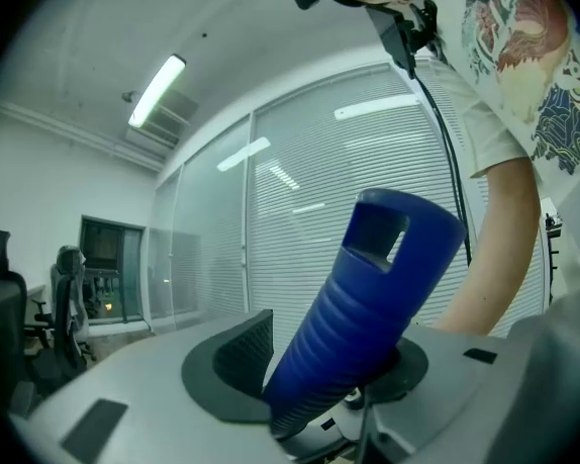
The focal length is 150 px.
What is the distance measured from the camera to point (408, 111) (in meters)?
0.652

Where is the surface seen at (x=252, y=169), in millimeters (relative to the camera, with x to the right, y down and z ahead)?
(-311, -508, 1183)

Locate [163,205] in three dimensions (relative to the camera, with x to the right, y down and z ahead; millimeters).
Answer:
(-2081, -434, 2126)

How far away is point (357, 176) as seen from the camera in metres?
0.773

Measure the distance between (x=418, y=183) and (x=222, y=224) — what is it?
137.4cm

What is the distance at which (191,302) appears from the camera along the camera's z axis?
1.342 metres

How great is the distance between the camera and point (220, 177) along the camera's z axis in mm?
1371

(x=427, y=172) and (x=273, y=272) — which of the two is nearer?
(x=427, y=172)

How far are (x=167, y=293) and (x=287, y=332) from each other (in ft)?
6.072

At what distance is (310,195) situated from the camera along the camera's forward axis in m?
0.896

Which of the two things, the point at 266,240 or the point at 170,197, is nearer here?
the point at 266,240

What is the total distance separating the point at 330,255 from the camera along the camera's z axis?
2.568 ft

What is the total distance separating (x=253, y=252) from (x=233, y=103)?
1.963 m

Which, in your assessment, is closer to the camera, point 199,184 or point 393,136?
point 393,136

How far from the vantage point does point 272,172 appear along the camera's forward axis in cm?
107.4

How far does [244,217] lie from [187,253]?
90.6 centimetres

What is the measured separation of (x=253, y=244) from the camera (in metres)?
1.052
